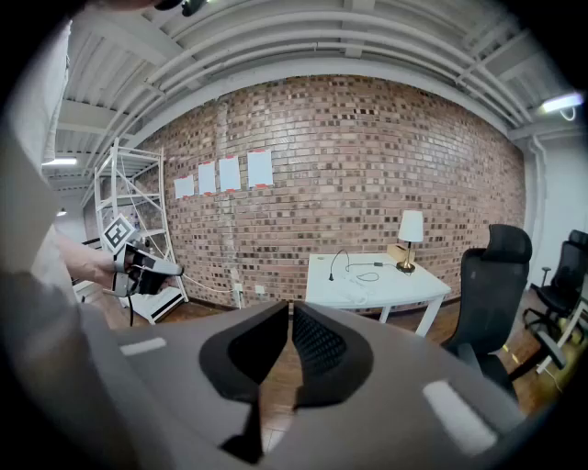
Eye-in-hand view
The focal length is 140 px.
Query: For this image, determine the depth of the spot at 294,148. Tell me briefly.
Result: I'd say 100.1 cm.
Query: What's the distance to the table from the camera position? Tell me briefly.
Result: Approximately 57.9 cm.
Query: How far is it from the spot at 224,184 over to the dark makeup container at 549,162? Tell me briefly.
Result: No dark makeup container in view, so I can't say.
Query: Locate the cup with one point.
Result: I don't see any cup in this image.
